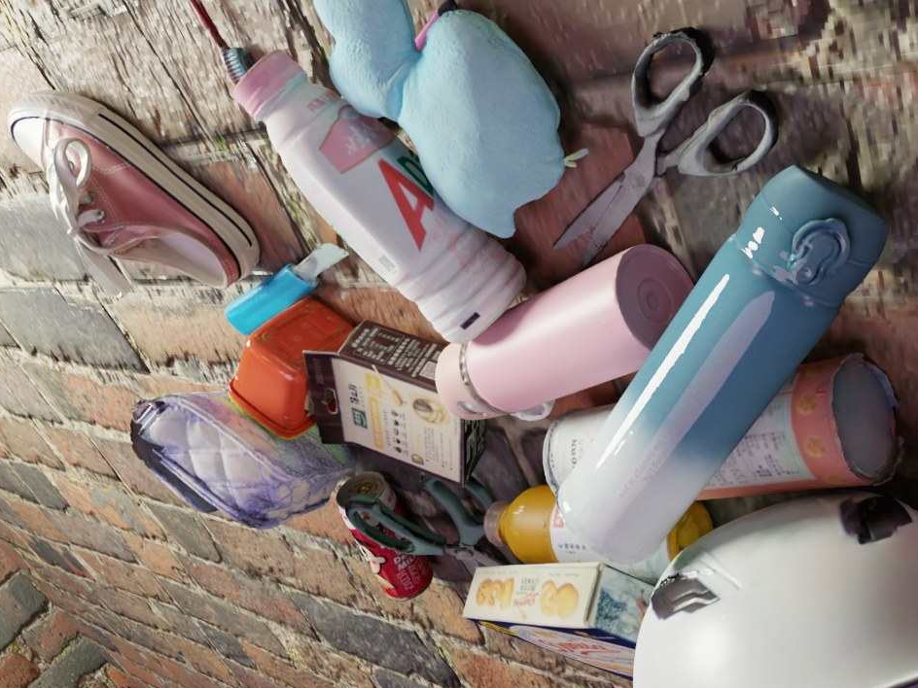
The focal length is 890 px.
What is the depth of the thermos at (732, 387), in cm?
44.0
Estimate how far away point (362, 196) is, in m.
0.502
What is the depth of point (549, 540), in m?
0.626
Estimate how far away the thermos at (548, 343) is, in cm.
55.8
